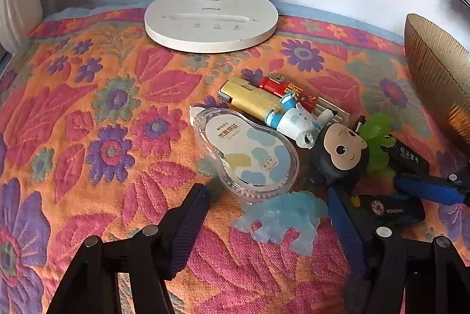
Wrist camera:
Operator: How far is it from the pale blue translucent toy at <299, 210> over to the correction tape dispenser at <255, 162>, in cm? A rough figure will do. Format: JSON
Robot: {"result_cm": 4}
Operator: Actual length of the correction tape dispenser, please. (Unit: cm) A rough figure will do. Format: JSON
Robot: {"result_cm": 7}
